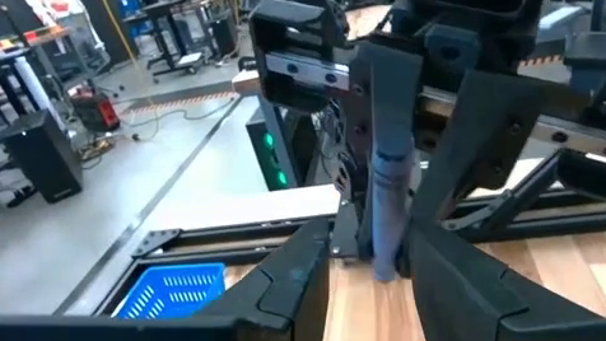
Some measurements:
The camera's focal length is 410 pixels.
What depth would a depth sensor at the camera report for the surface at (394, 139) (metres)? Format: JSON
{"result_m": 0.15}

Depth to the surface at (241, 130), please. Measure in metres. Format: JSON
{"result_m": 3.69}

Which object lies further away from the lens, the surface at (147, 29) or the surface at (168, 178)? Format: JSON
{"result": "surface at (147, 29)"}

